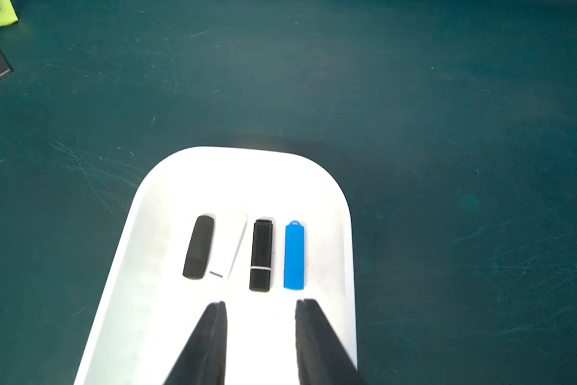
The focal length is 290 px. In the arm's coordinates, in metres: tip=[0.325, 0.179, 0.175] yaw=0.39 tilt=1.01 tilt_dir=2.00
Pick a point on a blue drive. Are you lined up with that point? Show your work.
Blue drive: pixel (295, 232)
Going straight down, the gripper lands at: (266, 339)
Offset right in the image ≈ 0.029 m
Offset up in the image ≈ 0.082 m
Image right, in the arm's axes = (cos(yaw), sin(yaw)) = (cos(0.39), sin(0.39)) = (0.925, 0.380)
Image up, in the arm's axes = (-sin(yaw), cos(yaw)) = (-0.380, 0.925)
Move = offset right · image right + offset up · image up = 0.029 · (0.925, 0.380) + 0.082 · (-0.380, 0.925) = (-0.004, 0.087) m
Target = tip + move = (0.325, 0.179) + (-0.004, 0.087) = (0.321, 0.266) m
Distance to move = √((-0.004)² + 0.087²) = 0.087 m
Lined up (within 0.02 m)? 0.087 ≥ 0.02, so no
